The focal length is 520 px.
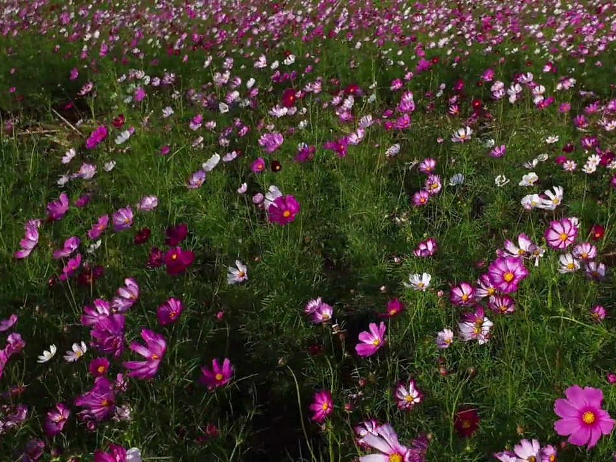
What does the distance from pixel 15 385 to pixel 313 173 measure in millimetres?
1652

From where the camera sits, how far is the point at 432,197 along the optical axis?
2.52 meters

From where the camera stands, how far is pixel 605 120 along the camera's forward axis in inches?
122

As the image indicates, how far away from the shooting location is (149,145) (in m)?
3.17

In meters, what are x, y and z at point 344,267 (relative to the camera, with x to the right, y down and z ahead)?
(0.16, 0.16, 2.26)

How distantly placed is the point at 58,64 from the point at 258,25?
2.24 meters

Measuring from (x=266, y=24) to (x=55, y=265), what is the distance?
4.81 m

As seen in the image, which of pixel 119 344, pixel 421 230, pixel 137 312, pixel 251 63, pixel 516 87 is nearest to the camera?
pixel 119 344

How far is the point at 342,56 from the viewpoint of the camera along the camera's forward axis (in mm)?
4626

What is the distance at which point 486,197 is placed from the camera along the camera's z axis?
8.60 ft

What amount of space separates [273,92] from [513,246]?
9.92 ft

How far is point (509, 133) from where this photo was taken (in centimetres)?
333

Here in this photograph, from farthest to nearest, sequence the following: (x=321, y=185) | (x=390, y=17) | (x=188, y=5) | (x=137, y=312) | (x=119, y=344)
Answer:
(x=188, y=5) → (x=390, y=17) → (x=321, y=185) → (x=137, y=312) → (x=119, y=344)

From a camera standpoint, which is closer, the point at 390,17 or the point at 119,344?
the point at 119,344

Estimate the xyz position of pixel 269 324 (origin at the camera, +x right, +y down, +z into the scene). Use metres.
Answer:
(-0.13, 0.33, 1.88)

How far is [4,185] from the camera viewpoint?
291 centimetres

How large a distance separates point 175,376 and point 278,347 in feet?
1.30

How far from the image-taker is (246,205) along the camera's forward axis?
8.48 ft

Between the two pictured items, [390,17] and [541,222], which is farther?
[390,17]

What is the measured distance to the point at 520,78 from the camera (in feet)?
11.5

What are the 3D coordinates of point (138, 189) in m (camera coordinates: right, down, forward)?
(-0.87, -0.21, 2.77)

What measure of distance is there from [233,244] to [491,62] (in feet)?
11.0
